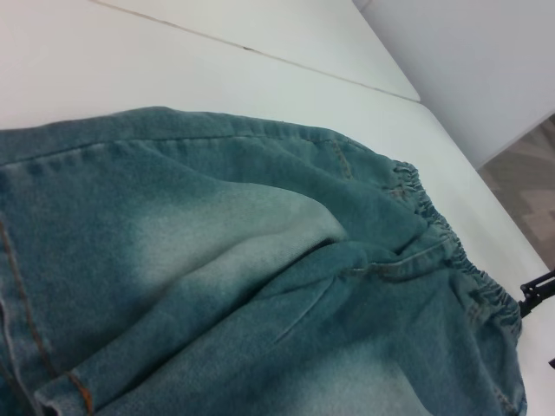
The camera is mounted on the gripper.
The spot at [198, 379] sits 9.6 in from the camera.
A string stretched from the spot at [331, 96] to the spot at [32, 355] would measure 19.4 in.
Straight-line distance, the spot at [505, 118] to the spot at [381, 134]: 13.3 in.
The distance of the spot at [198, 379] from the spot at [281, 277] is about 3.9 in.
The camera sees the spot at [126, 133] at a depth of 13.3 in.
